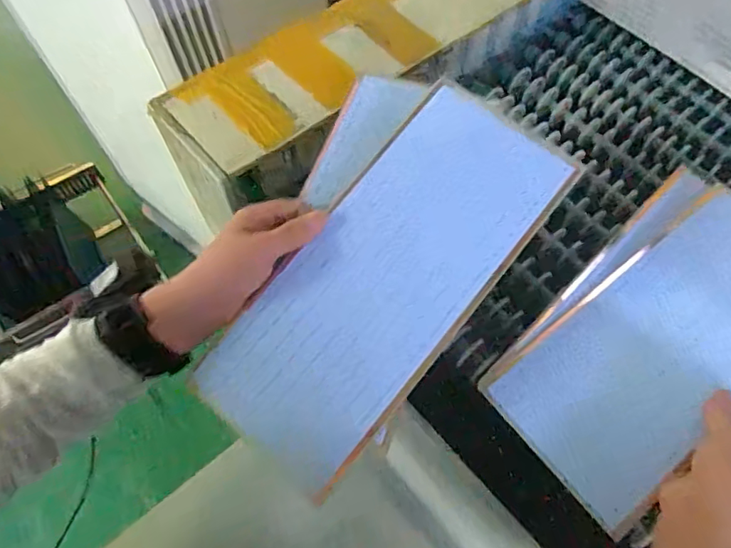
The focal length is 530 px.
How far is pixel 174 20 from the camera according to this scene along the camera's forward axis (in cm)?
97.6

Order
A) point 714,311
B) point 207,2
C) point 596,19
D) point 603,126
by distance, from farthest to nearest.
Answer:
point 207,2, point 596,19, point 603,126, point 714,311

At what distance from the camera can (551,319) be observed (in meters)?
0.485

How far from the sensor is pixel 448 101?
1.546ft

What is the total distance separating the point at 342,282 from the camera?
1.525 feet

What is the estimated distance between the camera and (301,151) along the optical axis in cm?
59.4

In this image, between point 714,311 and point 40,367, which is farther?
point 714,311

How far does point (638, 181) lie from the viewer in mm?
623

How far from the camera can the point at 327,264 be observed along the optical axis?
0.467 meters

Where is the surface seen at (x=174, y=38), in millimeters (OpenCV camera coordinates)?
(-347, -429, 1007)

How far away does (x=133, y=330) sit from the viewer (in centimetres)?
44.3

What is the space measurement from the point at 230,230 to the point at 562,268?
351 mm

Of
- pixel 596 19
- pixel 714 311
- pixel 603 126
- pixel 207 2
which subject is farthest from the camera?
pixel 207 2

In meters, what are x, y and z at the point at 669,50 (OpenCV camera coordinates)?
(0.417, -0.306, 0.703)

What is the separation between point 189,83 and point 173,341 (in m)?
0.316

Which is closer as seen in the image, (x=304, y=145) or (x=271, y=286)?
(x=271, y=286)

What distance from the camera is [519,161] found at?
1.469 feet

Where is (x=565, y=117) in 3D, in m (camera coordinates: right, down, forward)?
(0.262, -0.205, 0.682)

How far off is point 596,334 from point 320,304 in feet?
0.828

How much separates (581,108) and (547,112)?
0.158 ft

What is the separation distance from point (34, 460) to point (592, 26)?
0.828 m

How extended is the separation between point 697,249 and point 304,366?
1.305 ft

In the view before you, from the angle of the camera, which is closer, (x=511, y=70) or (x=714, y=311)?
(x=714, y=311)
